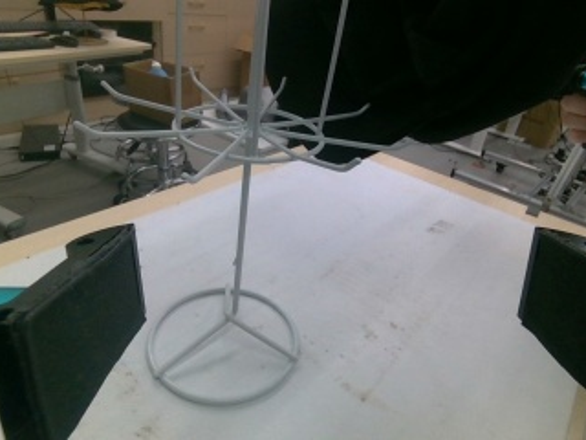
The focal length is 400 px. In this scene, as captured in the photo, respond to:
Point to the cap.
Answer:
(433, 63)

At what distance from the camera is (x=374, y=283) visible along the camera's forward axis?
1.537 feet

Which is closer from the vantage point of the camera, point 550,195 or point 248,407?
point 248,407

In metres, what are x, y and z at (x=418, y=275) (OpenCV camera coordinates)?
(0.155, 0.069, 0.491)

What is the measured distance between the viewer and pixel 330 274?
0.475 m

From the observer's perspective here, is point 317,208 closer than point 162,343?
No

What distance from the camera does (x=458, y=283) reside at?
48.8 centimetres

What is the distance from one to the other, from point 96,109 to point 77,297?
280.6 cm

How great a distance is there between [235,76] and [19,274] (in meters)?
3.269

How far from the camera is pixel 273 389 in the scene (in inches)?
13.05

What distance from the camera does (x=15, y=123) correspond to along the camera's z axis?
7.402ft

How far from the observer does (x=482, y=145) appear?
9.540 ft

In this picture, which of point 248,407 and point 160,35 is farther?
point 160,35

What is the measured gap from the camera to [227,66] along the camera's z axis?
3.312 metres

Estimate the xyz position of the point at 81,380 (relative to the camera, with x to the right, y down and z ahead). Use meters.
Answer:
(-0.036, 0.027, 0.066)

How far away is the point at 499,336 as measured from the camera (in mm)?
416

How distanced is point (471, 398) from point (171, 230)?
38.4 cm

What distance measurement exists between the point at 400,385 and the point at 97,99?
266.3 cm
